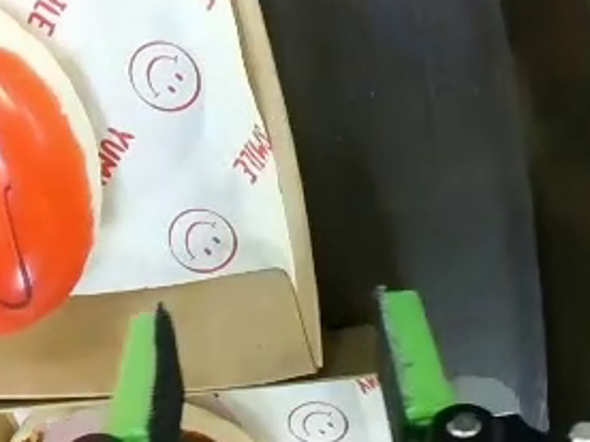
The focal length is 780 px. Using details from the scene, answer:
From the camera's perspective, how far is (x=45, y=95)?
0.154 meters

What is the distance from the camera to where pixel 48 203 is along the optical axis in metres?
0.159

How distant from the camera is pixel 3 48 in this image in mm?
148

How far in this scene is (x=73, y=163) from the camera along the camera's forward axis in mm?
163

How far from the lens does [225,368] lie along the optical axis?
19.1 centimetres
